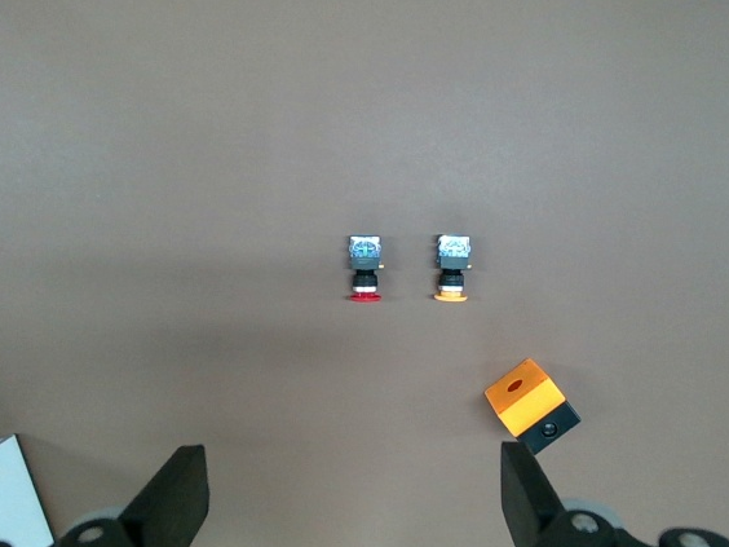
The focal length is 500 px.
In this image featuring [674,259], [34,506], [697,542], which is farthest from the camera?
[34,506]

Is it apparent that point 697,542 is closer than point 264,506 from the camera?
Yes

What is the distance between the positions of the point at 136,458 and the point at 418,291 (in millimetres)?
413

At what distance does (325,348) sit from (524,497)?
1.643 feet

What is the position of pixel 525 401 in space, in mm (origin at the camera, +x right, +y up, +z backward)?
(178, -141, -545)

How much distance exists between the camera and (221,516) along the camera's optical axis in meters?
0.653

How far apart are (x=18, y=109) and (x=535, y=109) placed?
1.954ft

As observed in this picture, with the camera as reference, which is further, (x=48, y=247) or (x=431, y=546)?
(x=431, y=546)

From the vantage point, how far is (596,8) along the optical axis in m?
0.551

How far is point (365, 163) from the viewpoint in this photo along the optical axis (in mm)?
584

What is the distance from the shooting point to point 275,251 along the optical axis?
60.2 centimetres

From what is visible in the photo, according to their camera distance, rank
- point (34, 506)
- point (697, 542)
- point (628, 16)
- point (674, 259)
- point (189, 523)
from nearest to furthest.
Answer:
point (697, 542)
point (189, 523)
point (628, 16)
point (674, 259)
point (34, 506)

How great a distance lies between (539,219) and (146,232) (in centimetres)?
46.7

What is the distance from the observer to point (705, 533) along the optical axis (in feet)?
0.321

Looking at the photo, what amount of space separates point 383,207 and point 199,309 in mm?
253

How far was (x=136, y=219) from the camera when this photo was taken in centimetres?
60.0

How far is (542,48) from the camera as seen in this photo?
559 millimetres

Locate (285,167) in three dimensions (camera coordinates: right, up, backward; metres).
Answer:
(-0.092, 0.124, -0.588)

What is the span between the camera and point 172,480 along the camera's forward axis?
12.9cm

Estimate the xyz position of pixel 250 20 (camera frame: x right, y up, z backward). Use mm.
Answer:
(-129, 286, -564)

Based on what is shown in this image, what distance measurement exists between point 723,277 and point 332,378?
0.496m

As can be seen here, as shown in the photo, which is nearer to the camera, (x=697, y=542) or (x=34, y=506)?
(x=697, y=542)

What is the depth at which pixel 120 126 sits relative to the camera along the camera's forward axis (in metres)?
0.586
